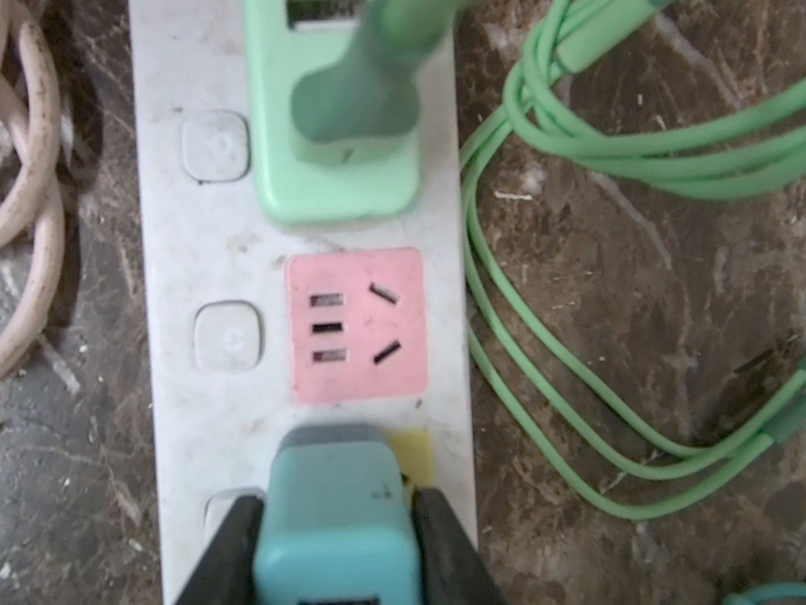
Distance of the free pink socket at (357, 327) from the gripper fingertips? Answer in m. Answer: 0.040 m.
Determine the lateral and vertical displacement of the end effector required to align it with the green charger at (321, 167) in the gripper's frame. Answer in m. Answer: Left: 0.001 m, up: 0.064 m.
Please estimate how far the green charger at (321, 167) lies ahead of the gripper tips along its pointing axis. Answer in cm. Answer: 0.7 cm.
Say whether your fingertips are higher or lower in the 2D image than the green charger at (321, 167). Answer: Lower.
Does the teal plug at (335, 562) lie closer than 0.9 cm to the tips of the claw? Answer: No.
